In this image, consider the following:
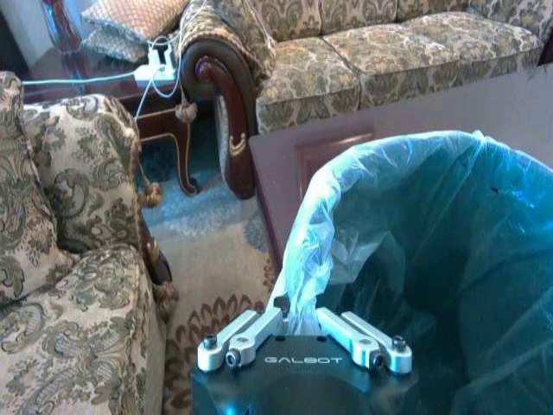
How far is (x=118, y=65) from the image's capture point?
55.99 inches

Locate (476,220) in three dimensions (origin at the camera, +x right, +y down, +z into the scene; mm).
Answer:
(164, 8, 233)

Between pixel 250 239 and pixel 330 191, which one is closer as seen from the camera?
pixel 330 191

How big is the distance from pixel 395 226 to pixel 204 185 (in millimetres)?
1462

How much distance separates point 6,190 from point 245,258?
82.9 cm

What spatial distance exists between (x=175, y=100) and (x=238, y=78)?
303mm

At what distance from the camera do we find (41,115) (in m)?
0.741

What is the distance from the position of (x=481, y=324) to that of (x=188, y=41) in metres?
1.223

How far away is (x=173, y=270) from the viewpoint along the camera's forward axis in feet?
4.208

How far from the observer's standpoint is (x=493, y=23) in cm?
161.6

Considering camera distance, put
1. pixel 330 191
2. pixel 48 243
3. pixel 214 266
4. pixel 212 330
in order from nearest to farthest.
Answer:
pixel 330 191, pixel 48 243, pixel 212 330, pixel 214 266

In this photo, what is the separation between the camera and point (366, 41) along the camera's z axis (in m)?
1.578

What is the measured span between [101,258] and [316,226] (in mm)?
754

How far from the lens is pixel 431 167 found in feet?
0.721

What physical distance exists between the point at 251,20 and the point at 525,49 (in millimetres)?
1444

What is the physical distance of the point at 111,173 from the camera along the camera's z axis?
0.762 meters

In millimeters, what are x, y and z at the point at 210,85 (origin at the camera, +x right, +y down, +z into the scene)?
(-315, -413, 1244)

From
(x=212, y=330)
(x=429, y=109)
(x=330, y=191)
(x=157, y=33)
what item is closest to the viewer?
(x=330, y=191)

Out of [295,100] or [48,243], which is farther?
[295,100]

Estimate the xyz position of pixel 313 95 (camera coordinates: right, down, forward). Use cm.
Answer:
(15.1, -40.0, 131.7)

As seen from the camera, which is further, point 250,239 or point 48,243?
point 250,239

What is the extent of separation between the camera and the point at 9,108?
2.163 ft

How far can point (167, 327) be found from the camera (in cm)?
111.1
